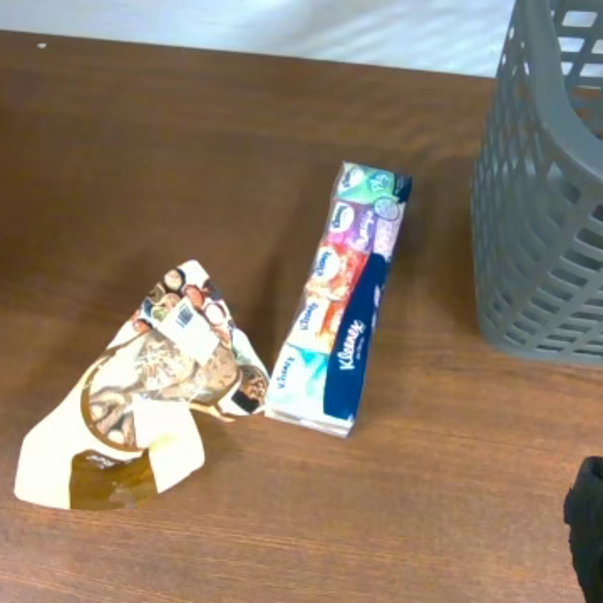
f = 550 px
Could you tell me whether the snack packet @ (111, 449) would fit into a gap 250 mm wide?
yes
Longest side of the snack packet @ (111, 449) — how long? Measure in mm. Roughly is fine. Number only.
191
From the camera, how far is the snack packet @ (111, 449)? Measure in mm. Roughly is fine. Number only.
423
